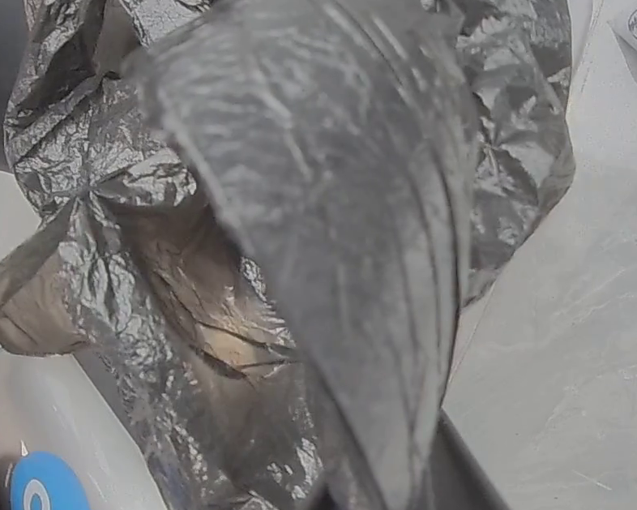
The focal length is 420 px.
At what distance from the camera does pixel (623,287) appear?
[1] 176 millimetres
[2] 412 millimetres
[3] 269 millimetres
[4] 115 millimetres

[3]

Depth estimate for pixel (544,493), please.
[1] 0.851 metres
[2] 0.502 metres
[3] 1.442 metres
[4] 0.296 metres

[4]

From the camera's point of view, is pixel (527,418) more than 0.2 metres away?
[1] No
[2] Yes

[2]

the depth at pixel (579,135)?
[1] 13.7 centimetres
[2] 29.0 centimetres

[2]

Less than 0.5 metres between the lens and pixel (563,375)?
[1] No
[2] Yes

[2]

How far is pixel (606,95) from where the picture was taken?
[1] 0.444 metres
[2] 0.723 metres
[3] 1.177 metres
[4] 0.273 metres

[4]

